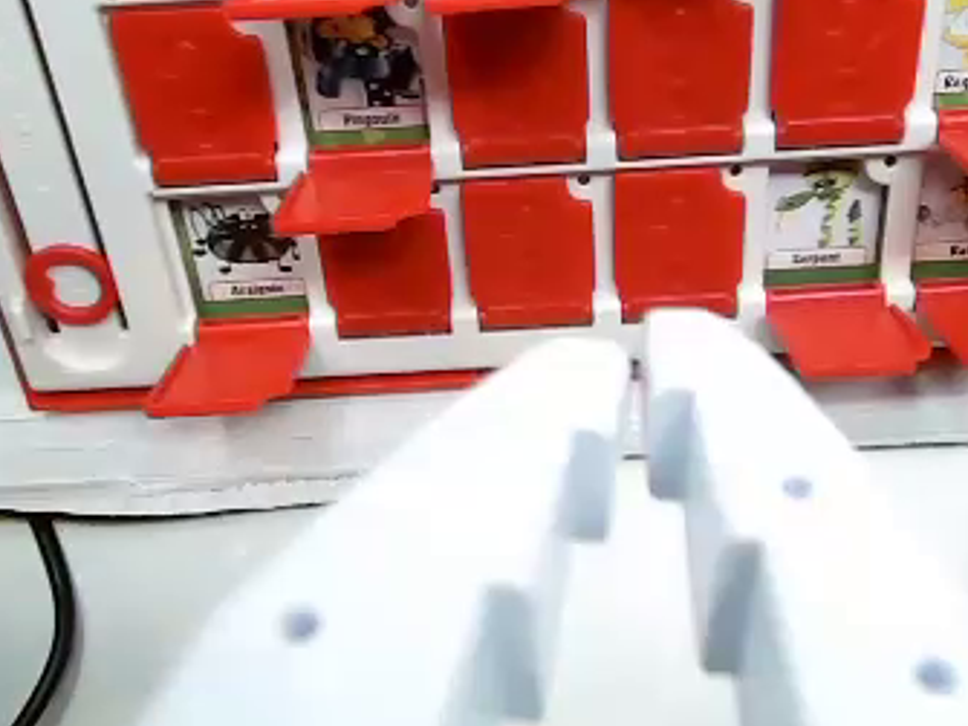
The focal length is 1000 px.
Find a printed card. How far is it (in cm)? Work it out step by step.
Position in the image: (822, 206)
Endpoints: (767, 224), (879, 224)
Size in pixels = 879 - 767 = 112 px
Physical size ≈ 2.4 cm
Depth = focal length · physical size / size in pixels = 1000 · 2.4 / 112 = 21.4 cm
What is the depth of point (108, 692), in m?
0.235
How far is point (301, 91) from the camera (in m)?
0.207
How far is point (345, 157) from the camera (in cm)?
20.8
